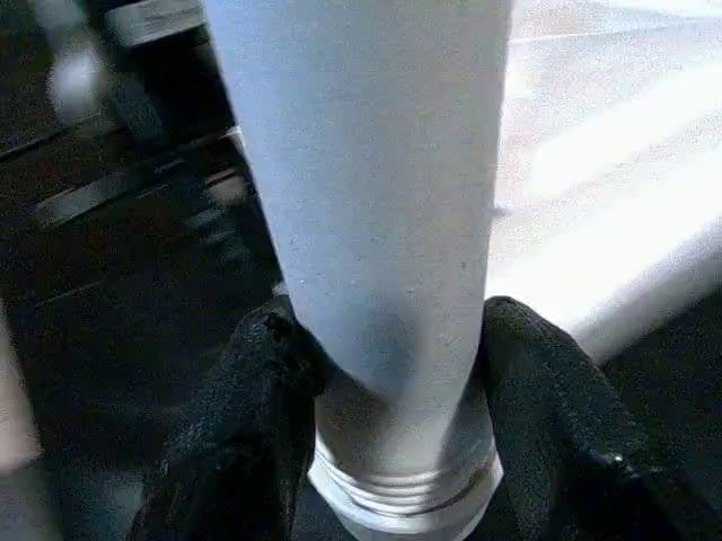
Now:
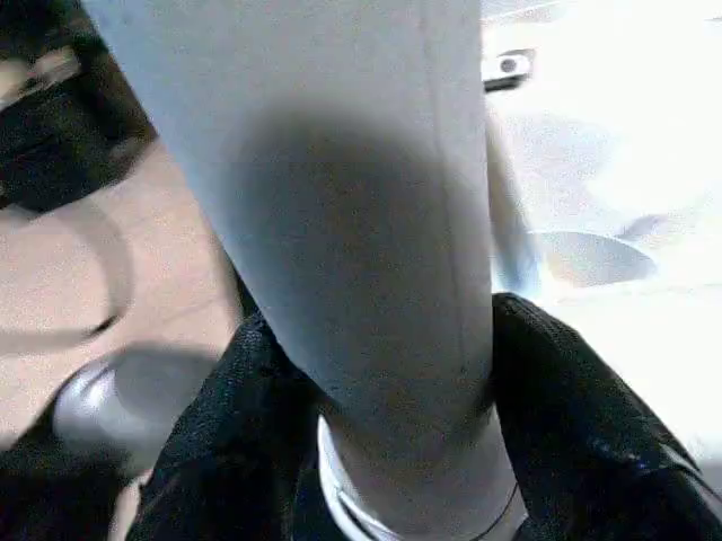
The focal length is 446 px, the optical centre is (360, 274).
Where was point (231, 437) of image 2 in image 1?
on the gripper
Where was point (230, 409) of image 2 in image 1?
on the gripper
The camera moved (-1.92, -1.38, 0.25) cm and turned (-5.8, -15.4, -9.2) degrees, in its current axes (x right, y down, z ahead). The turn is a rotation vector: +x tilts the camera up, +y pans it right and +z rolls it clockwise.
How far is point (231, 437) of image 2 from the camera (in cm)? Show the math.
Same point in image 1: it moves with the camera, so can't triangulate
Estimated depth ≈ 6.6 cm
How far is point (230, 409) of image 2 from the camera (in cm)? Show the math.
Same point in image 1: it moves with the camera, so can't triangulate
Estimated depth ≈ 7.0 cm
